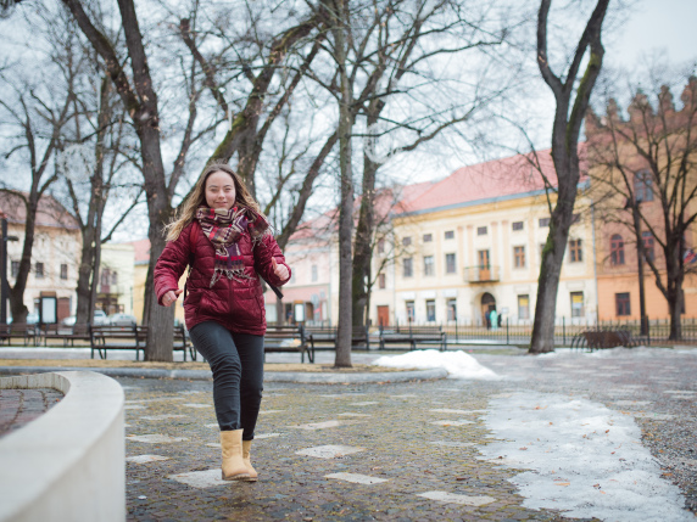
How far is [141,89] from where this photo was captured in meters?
13.9

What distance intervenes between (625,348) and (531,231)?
31.4 m

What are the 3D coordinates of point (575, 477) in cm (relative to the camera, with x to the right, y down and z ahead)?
(131, 125, 410)

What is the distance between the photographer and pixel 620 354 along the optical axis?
18257 millimetres

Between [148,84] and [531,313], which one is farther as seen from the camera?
[531,313]

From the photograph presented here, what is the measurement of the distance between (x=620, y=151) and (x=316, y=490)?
44042 millimetres

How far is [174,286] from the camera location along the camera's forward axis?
3.93 metres

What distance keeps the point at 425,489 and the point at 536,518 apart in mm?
742

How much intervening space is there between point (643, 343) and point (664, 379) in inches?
554

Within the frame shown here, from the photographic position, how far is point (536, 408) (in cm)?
726

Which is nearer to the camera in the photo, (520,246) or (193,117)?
(193,117)

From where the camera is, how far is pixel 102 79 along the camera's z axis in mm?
21354

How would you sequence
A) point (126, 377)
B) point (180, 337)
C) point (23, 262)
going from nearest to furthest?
point (126, 377) < point (180, 337) < point (23, 262)

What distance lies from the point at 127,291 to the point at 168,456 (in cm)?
6912

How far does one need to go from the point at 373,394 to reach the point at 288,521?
6.08 m

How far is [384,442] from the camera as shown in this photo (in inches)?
211

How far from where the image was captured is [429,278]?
5698 centimetres

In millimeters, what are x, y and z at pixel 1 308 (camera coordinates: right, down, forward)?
(-13032, 1787, 26826)

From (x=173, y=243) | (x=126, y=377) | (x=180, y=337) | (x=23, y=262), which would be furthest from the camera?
(x=23, y=262)

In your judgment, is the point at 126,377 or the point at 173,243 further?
the point at 126,377

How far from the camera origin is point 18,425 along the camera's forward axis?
2.52 meters

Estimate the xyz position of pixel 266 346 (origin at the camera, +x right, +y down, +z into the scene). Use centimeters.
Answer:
(-180, 186, 1558)

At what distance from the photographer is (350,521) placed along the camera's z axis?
321 cm
